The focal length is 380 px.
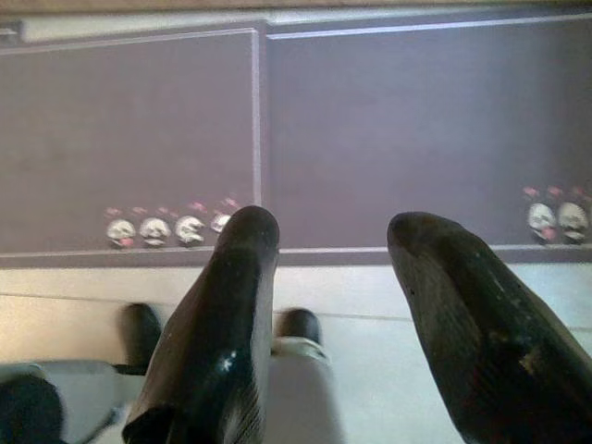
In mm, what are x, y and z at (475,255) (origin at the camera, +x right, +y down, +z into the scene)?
(32, 7, 68)

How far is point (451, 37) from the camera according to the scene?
0.666m

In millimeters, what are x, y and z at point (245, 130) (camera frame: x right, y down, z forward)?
(-94, -156, 676)

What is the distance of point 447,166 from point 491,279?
62.3 centimetres

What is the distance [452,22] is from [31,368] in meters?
0.773

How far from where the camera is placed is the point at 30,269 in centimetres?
68.6

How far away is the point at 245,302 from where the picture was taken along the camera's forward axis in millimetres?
61

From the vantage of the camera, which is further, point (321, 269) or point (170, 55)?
point (170, 55)

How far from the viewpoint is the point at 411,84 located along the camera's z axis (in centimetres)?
66.2

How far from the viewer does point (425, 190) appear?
25.07 inches

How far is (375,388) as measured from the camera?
2.007 feet

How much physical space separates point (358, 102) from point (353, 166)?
0.116 meters

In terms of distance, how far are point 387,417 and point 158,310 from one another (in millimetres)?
423

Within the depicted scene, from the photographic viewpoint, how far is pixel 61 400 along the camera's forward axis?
1.014 ft

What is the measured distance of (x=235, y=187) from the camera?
2.178 feet

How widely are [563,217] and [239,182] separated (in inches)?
21.33

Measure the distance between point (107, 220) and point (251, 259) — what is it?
0.696m

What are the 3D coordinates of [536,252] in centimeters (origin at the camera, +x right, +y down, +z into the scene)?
(38.5, 5.6, 60.5)

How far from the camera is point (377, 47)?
675 mm
